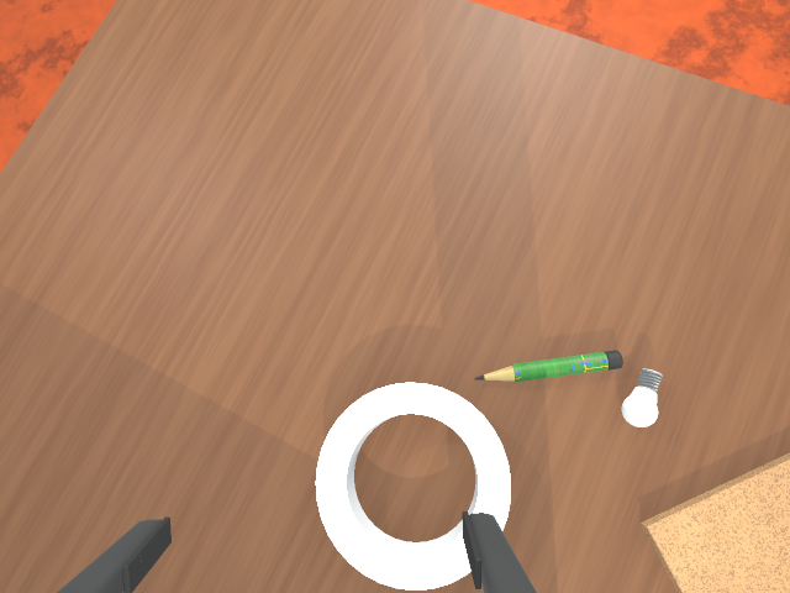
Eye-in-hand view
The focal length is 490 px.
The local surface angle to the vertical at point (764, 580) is 90°.
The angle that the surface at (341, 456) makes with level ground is 0°.
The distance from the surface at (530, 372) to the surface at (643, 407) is 2.6 inches.
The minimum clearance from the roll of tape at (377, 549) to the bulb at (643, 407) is 3.0 inches.
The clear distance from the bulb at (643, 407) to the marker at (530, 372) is 0.4 inches.
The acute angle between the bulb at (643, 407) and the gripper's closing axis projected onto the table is 66°.
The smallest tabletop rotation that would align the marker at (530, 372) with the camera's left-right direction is 7°.
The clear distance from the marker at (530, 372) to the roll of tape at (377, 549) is 0.6 inches.
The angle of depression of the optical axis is 76°.
